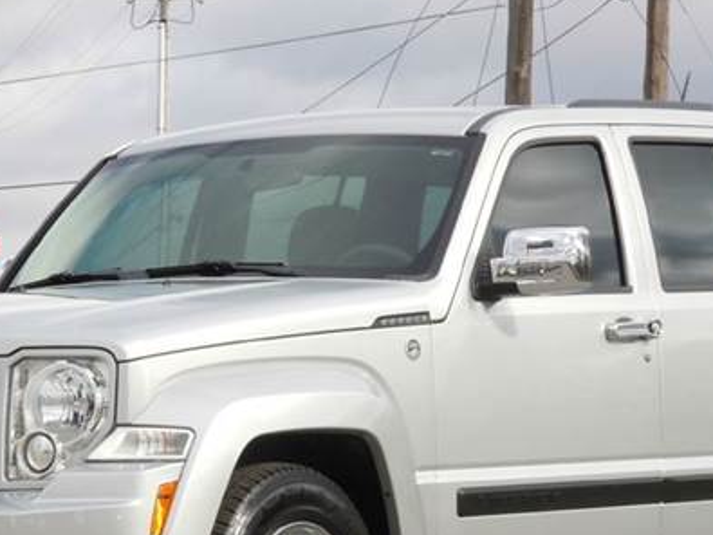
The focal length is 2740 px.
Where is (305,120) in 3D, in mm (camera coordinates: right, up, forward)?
(-182, 528, 9862)

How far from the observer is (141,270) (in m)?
9.39

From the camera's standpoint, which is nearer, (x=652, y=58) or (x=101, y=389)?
(x=101, y=389)

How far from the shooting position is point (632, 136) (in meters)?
10.1

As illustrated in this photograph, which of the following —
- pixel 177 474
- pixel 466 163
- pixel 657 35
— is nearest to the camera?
pixel 177 474

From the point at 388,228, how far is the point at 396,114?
2.16ft

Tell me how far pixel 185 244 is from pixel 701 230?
201 centimetres

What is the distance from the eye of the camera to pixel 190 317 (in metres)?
8.25

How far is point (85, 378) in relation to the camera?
26.4 ft

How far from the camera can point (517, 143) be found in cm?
957

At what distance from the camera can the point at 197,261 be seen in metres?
9.34

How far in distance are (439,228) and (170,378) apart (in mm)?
1442

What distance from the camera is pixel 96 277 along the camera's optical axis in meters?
9.49

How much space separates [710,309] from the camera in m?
9.99

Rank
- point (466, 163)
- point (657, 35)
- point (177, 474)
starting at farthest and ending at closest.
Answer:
1. point (657, 35)
2. point (466, 163)
3. point (177, 474)

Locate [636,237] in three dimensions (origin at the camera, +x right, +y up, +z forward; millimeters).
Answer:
(1004, 106, 9884)

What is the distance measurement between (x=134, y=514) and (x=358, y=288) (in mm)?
1336

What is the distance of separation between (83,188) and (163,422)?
102 inches

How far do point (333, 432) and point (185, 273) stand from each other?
0.98 m

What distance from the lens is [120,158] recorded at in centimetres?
1044

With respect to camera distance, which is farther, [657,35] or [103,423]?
[657,35]

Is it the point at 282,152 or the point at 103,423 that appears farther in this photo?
the point at 282,152

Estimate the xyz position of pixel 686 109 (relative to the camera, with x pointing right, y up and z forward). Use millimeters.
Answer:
(1252, 598, 10461)
